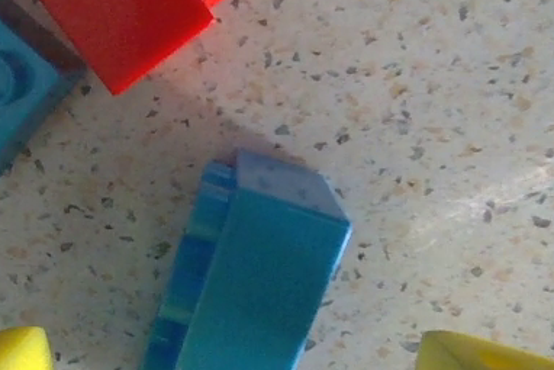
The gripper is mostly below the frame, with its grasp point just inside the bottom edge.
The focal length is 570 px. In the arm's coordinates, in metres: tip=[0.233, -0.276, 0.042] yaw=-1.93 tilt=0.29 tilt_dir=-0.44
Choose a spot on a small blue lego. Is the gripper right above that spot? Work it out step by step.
Small blue lego: pixel (240, 343)
Spot straight below the gripper: (232, 359)
Gap right in the picture ≈ 0.001 m
Gap up in the picture ≈ 0.003 m
Picture right, in the arm's axes = (cos(yaw), sin(yaw)) = (cos(-1.93), sin(-1.93)) = (-0.352, -0.936)
Picture up, in the arm's axes = (-sin(yaw), cos(yaw)) = (0.936, -0.352)
Move = gap right × picture right + gap up × picture up = 0.001 × (-0.352, -0.936) + 0.003 × (0.936, -0.352) = (0.002, -0.002) m
Goal = tip + move = (0.233, -0.276) + (0.002, -0.002) = (0.235, -0.278) m
Distance to move = √(0.002² + (-0.002)²) = 0.003 m
Lined up (within 0.02 m)? 0.003 < 0.02, so yes
